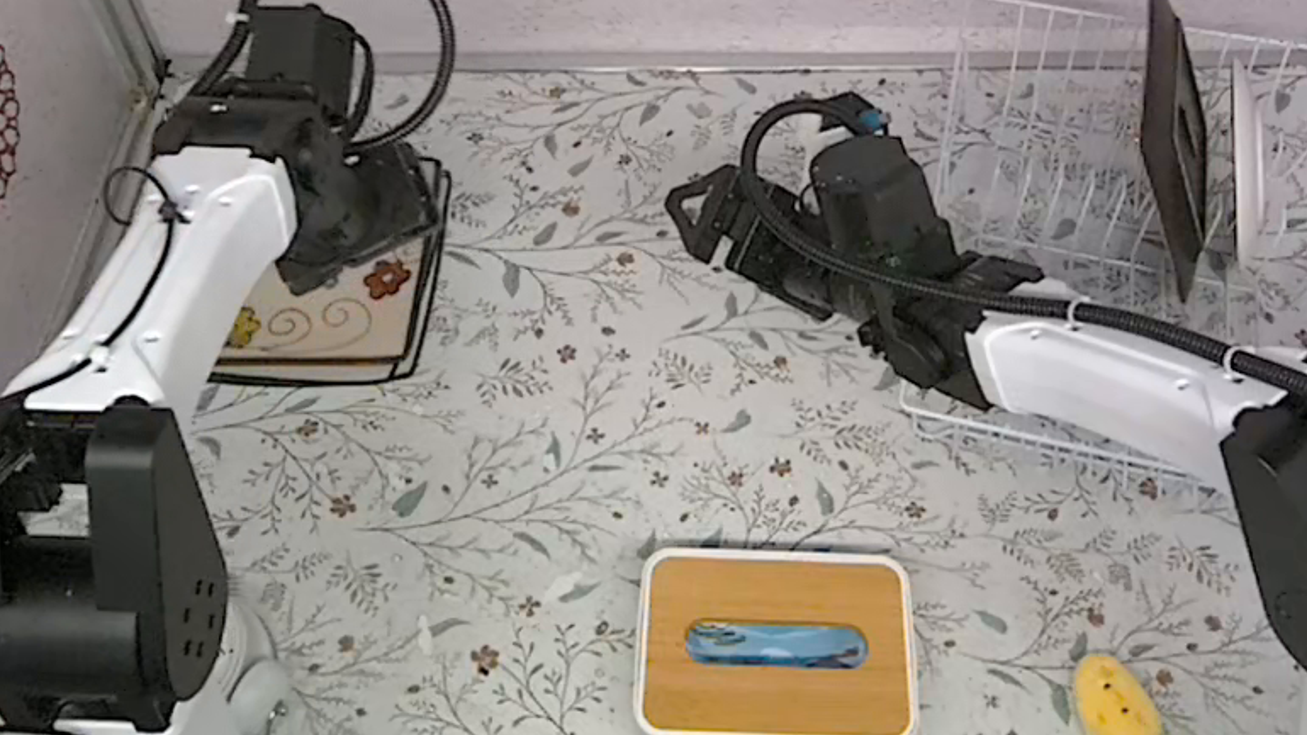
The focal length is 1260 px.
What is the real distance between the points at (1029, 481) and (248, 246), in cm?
62.4
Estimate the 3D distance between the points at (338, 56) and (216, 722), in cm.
36.8
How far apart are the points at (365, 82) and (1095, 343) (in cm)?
45.6
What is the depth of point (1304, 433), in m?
0.509
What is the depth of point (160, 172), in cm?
61.3
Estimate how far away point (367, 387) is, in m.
1.003
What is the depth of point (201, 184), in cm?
60.2
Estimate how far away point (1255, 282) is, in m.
1.064
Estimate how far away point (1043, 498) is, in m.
0.953
